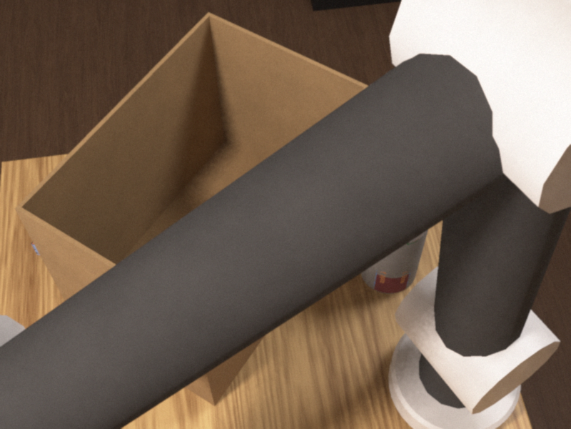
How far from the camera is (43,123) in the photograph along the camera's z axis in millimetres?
2029

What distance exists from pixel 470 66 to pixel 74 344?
245 mm

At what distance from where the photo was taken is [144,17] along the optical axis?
2.237 metres

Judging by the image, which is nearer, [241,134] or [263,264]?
[263,264]

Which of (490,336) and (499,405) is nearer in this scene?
(490,336)

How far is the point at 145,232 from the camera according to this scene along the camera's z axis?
95.1 cm

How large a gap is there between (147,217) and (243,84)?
0.195 m

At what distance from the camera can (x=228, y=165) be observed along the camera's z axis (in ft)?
3.297

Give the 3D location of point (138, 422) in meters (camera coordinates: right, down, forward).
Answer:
(-0.155, 0.219, 0.827)

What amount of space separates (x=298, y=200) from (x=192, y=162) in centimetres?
60.7

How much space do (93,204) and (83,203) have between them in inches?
0.67

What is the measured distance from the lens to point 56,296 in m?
0.909

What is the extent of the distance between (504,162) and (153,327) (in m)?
0.192

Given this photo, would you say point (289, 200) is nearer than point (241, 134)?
Yes

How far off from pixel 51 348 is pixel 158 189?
1.704ft

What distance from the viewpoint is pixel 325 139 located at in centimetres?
38.6

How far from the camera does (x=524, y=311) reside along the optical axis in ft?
1.983

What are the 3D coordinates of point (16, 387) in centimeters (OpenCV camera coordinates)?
(-14.5, 9.3, 42.2)

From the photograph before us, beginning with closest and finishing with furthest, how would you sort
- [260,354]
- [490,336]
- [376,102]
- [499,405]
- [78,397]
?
[376,102]
[78,397]
[490,336]
[499,405]
[260,354]

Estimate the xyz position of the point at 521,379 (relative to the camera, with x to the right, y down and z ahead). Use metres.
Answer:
(0.220, 0.153, 0.732)

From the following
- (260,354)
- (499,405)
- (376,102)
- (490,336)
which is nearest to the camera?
(376,102)

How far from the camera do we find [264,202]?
0.389 metres

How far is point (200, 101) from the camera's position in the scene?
91.7cm
